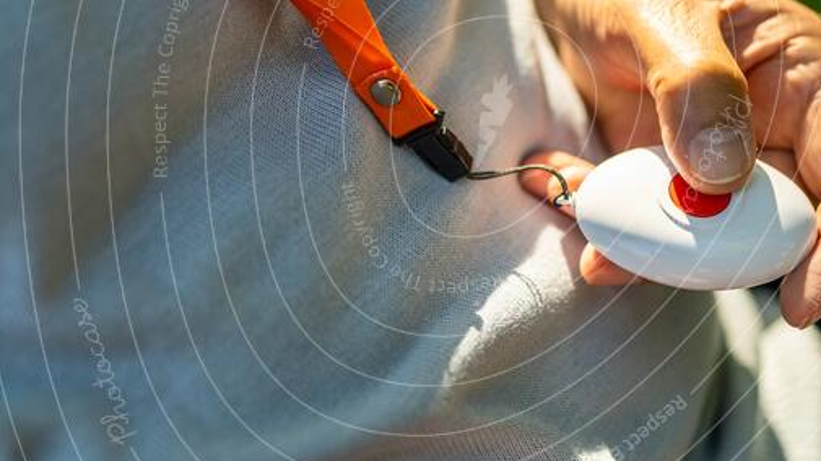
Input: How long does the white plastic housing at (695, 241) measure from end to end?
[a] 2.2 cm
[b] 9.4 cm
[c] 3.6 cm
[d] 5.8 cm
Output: [d] 5.8 cm
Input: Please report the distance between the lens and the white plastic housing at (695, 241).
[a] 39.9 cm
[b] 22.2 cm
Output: [a] 39.9 cm
